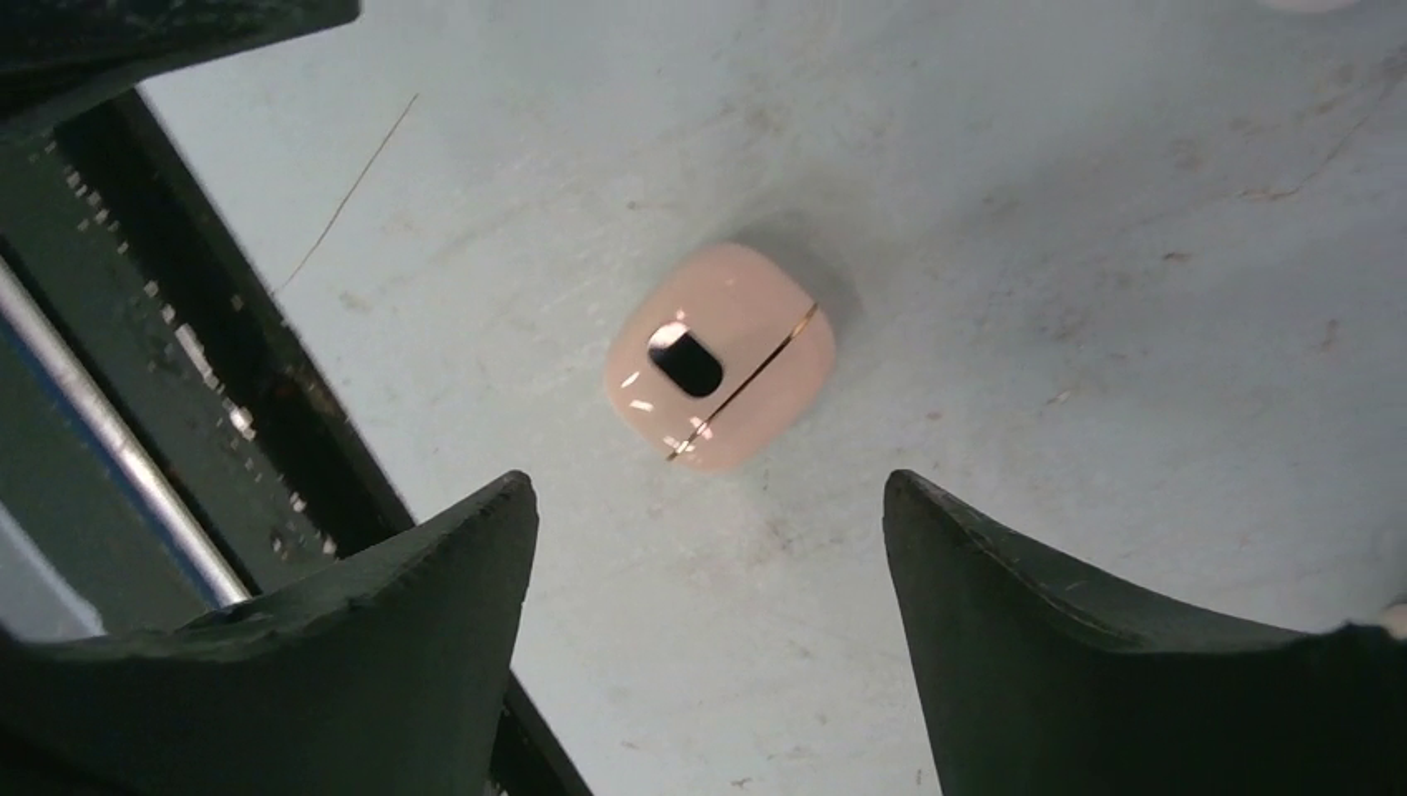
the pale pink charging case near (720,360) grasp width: 0.05 m
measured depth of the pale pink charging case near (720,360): 0.16 m
